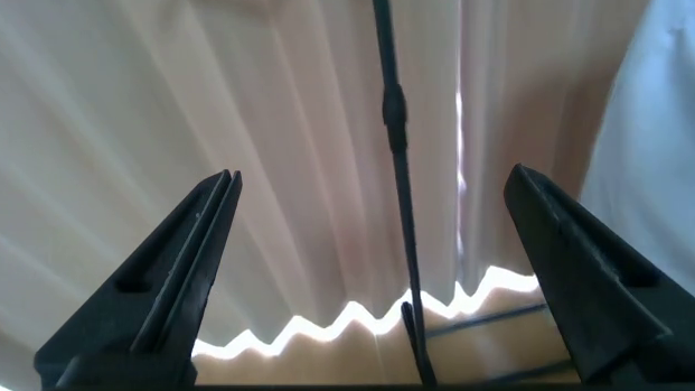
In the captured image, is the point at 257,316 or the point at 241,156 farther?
the point at 257,316

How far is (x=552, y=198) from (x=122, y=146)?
31.01 inches

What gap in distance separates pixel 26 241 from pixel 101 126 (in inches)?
15.17

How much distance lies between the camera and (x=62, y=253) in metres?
0.857

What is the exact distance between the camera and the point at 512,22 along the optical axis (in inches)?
26.71

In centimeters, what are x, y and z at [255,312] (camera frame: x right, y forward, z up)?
(-29.5, 114.9, -36.8)

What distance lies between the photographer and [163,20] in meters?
0.579

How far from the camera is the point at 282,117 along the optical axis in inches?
28.72

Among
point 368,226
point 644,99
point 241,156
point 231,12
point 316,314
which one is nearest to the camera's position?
point 644,99

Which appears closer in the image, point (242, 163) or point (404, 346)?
point (242, 163)

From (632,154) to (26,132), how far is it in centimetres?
101.3

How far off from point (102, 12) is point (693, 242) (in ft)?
3.158

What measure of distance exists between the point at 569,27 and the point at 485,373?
2.844 feet

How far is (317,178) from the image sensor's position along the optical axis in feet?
2.795

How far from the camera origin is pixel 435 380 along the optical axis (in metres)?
1.005

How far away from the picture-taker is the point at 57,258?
86.4cm

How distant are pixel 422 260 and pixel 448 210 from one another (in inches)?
9.21

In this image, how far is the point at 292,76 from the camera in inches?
27.46

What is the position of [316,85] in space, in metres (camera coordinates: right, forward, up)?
(-0.063, 0.694, 0.209)

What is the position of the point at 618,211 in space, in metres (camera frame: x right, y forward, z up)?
(0.438, 0.594, -0.025)

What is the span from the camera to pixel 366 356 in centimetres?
112.2

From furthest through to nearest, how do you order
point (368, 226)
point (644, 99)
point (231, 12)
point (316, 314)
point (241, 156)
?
point (316, 314) > point (368, 226) > point (241, 156) > point (231, 12) > point (644, 99)

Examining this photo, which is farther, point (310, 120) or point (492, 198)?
point (492, 198)
